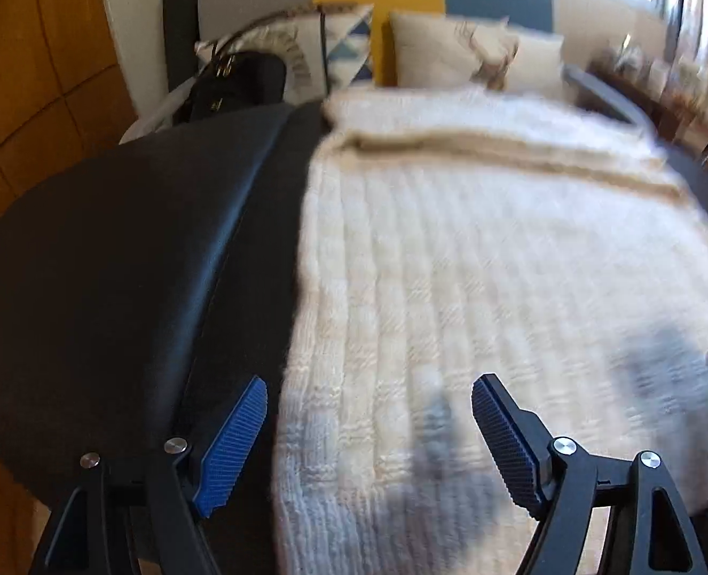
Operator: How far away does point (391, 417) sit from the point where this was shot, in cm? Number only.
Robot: 12.4
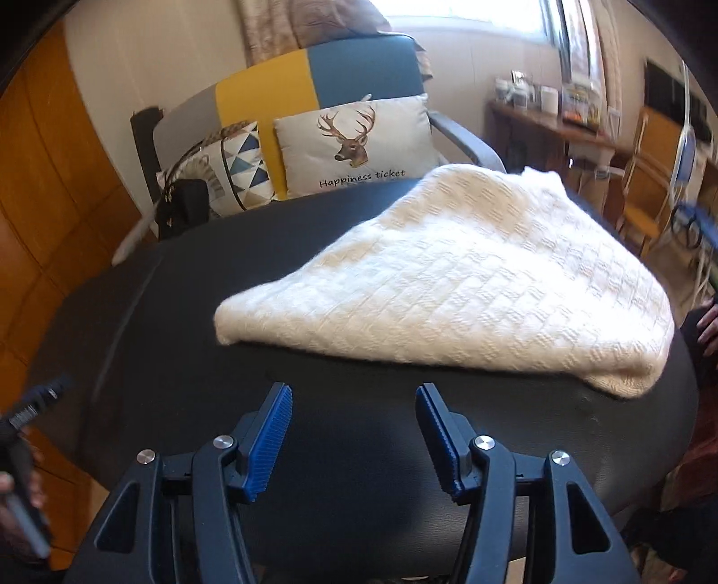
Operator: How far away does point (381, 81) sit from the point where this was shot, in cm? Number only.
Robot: 77.7
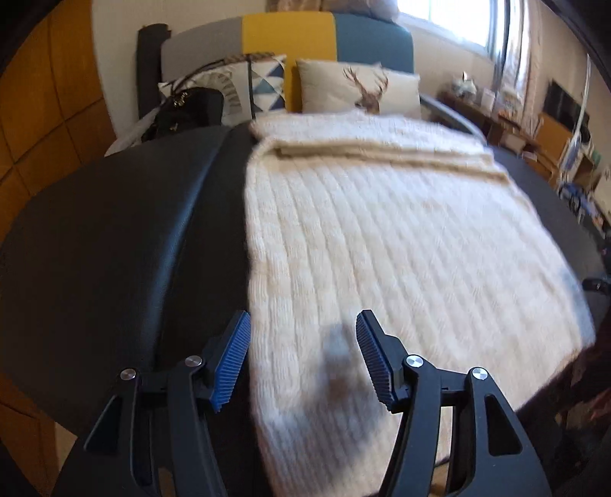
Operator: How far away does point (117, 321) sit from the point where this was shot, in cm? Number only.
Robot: 15.6
